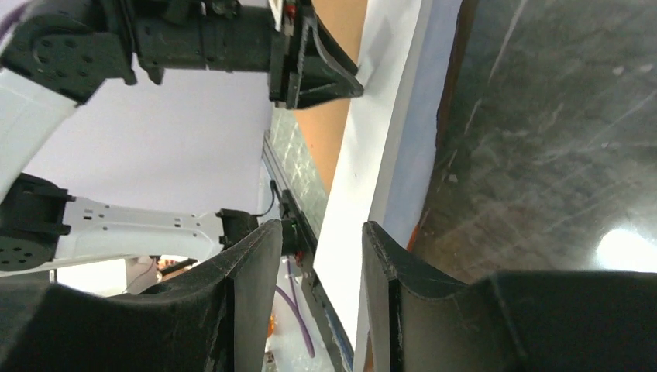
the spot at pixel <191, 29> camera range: 27.1 cm.
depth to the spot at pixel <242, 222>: 53.7 cm.
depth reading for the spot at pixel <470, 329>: 3.9 cm.
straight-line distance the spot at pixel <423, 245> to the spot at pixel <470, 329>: 27.2 cm.
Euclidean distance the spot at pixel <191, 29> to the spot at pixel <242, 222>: 32.6 cm.
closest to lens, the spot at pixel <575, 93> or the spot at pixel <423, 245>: The spot at pixel <575, 93>.
